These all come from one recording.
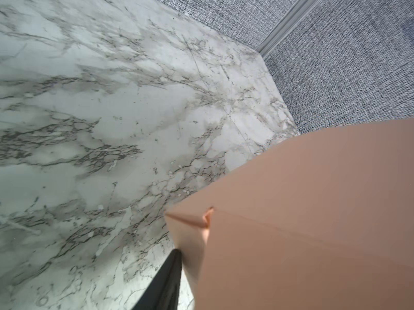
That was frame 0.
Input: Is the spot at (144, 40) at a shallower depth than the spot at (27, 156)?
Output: no
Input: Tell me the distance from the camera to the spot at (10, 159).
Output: about 14.9cm
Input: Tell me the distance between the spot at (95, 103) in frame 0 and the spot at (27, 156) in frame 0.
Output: about 8.4cm
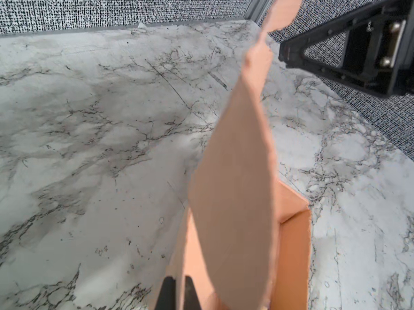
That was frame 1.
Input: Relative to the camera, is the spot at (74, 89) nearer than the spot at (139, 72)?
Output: yes
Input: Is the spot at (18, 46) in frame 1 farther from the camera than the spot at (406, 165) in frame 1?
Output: no
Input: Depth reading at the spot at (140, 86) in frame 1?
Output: about 31.1cm
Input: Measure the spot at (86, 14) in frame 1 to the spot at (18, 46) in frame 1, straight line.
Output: about 13.0cm
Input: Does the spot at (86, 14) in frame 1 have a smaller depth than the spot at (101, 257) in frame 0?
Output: no
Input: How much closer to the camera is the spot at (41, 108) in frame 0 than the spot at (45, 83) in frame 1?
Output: 6.7cm
